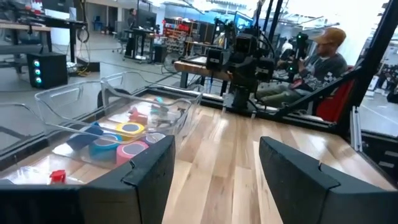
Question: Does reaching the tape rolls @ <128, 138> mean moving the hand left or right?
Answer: Left!

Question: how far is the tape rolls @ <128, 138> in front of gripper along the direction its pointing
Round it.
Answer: 0.28 metres forward.

